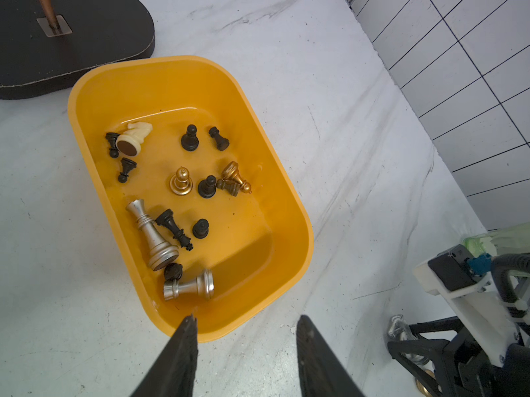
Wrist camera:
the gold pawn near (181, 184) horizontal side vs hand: left
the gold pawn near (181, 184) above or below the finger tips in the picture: above
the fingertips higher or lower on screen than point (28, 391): higher
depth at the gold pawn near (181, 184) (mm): 241
